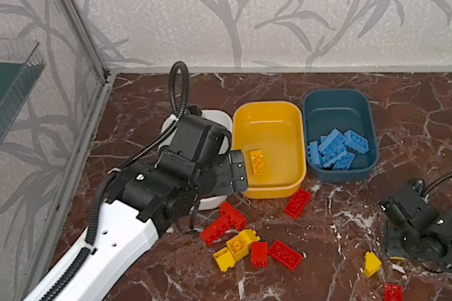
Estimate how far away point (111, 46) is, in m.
1.20
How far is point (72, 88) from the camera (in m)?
1.14
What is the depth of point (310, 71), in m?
1.26
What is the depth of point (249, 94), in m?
1.18
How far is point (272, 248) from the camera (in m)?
0.88
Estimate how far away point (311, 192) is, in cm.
99.2
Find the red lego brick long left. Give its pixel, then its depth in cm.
(213, 233), 90.3 cm
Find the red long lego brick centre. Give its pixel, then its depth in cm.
(280, 251), 88.9 cm
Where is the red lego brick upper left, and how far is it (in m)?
(230, 218), 0.919 m
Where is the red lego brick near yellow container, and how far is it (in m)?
(302, 197), 0.961 m
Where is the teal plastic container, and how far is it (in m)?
(326, 110), 1.132 m
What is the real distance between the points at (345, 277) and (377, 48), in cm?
62.7
